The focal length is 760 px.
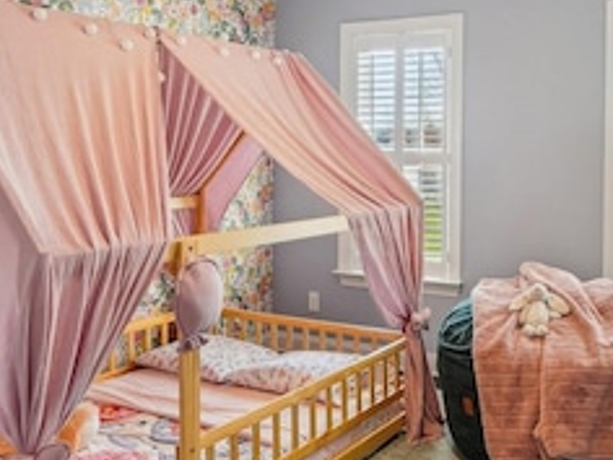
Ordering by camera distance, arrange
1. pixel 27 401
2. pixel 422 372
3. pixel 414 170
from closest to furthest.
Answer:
1. pixel 27 401
2. pixel 422 372
3. pixel 414 170

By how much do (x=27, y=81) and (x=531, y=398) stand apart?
2198 millimetres

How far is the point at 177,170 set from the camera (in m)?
3.70

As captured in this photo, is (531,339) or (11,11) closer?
(11,11)

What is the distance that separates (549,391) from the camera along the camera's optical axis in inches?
119

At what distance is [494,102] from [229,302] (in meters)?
2.04

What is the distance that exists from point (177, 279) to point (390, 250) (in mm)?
1161

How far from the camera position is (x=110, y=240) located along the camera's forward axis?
2.23 meters

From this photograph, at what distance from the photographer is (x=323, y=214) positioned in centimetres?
497

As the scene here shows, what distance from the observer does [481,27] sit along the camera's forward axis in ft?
13.7

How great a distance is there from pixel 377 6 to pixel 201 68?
2.11m

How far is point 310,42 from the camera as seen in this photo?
16.0ft

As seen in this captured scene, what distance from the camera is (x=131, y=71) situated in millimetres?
2545

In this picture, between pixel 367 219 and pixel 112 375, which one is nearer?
pixel 367 219

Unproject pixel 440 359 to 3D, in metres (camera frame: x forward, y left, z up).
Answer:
(3.44, -0.62, -0.58)

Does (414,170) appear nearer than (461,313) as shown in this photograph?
No

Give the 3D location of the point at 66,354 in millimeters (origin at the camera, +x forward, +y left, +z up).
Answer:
(2186, 613, -318)

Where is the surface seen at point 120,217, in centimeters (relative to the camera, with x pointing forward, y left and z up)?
(232, 52, 5)

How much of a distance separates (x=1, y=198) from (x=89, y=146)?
0.37 meters

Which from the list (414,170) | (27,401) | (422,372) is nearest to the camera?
(27,401)

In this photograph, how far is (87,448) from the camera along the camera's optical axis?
3.18 m

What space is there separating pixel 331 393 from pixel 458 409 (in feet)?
1.84

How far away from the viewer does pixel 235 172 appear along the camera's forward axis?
3.91m
